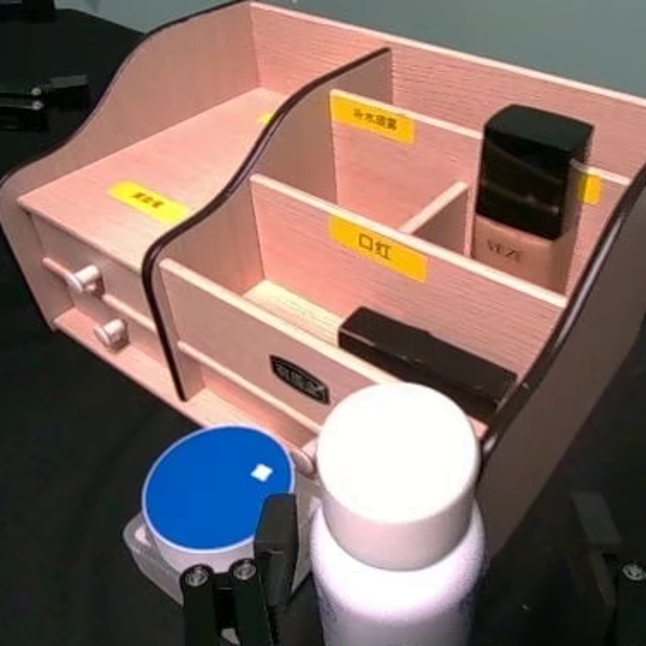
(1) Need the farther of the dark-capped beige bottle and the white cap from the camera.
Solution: the dark-capped beige bottle
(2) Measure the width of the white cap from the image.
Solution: 0.03 meters
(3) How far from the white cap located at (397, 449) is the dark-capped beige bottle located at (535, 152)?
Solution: 0.14 meters
